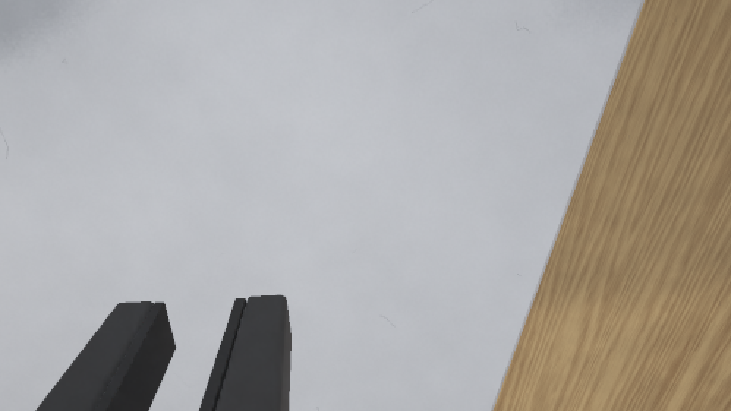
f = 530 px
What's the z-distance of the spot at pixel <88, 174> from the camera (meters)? 0.184
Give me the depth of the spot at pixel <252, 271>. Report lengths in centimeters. 20.0
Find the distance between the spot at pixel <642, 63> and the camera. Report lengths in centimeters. 81.0
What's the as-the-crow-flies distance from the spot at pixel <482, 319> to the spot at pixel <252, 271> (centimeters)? 9.3
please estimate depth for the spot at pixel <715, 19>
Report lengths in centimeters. 78.8
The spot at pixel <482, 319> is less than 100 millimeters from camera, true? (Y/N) N
